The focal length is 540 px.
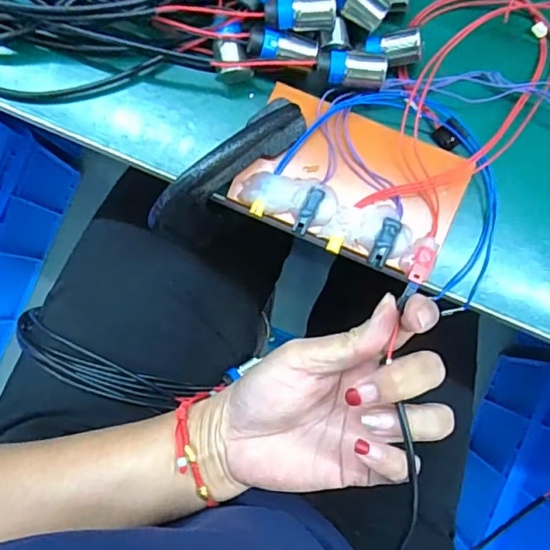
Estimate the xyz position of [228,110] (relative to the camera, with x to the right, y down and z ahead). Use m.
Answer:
(-0.027, -0.094, 0.307)

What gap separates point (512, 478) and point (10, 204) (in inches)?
34.27

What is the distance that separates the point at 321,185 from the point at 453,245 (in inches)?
3.21

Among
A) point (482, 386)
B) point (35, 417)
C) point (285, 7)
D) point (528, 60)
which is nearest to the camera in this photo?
point (285, 7)

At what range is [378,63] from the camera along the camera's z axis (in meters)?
0.275

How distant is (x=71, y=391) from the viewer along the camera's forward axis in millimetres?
407

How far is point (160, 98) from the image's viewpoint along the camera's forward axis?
1.011ft

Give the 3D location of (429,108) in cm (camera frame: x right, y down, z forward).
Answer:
(8.5, -9.2, 29.6)

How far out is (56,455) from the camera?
29.2 cm

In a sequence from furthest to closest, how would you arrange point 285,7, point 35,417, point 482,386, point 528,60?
1. point 482,386
2. point 35,417
3. point 528,60
4. point 285,7

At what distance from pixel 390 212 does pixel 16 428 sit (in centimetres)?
31.8

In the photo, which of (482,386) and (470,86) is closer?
(470,86)

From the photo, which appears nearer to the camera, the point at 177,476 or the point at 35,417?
the point at 177,476

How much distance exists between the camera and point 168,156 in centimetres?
30.4

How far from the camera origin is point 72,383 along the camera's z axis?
0.409 meters

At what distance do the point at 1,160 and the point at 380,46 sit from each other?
693mm

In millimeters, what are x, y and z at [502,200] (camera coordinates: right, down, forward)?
(126, -41, 297)

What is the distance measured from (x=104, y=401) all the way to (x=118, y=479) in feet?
0.416

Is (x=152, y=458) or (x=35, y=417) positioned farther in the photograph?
(x=35, y=417)

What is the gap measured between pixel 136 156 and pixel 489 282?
21.0cm

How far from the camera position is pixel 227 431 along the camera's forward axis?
304mm

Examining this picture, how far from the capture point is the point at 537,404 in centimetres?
80.6

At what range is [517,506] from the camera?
747 millimetres
